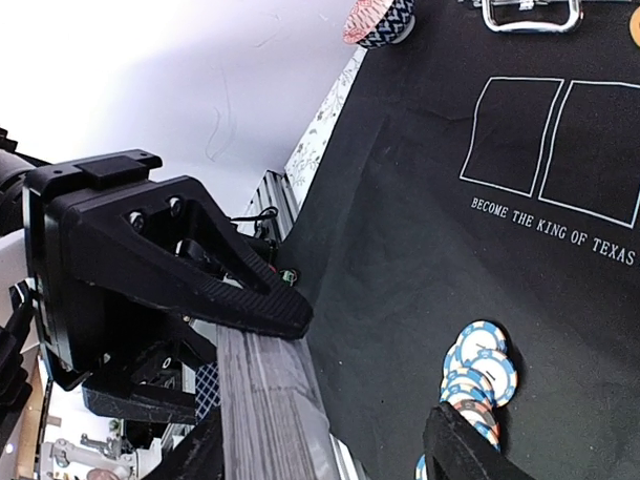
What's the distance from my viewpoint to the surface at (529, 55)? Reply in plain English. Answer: 22.9 cm.
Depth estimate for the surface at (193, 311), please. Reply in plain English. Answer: The camera is 9.0 cm from the surface at (193, 311).
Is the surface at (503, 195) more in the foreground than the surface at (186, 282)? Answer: nope
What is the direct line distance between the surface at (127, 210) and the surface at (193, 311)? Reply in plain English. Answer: Looks like 3.7 cm.
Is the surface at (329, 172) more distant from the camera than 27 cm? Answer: yep
